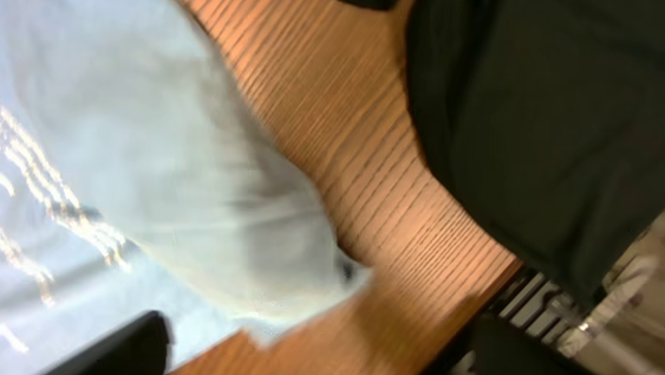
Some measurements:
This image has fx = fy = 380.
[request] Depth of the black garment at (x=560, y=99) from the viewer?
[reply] about 11.7 inches
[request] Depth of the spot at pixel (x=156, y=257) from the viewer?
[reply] about 11.6 inches
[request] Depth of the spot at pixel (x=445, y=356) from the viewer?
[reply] about 13.5 inches
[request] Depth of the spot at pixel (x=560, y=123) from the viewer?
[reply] about 11.9 inches
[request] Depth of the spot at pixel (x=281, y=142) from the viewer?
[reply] about 11.3 inches
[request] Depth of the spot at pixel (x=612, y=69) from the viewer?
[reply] about 11.7 inches
